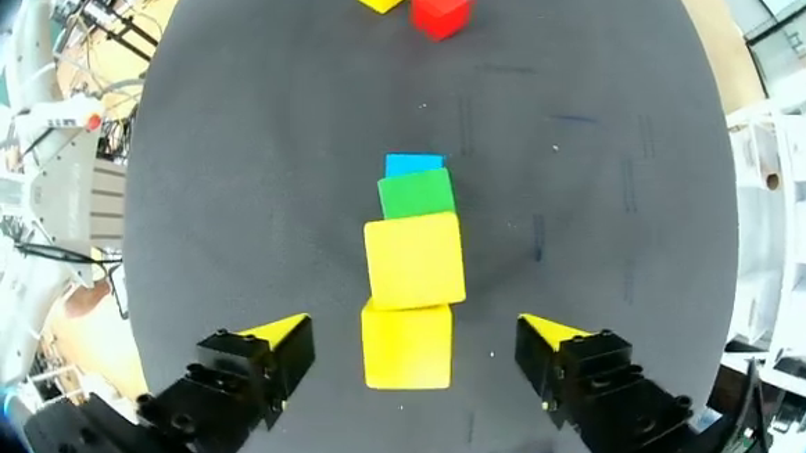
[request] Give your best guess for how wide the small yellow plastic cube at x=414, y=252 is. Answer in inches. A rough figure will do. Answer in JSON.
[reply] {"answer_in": 1}
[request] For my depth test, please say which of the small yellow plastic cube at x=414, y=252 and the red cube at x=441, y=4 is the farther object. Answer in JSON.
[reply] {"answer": "red cube"}
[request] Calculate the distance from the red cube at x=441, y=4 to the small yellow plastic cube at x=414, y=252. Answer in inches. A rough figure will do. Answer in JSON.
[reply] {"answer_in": 7}
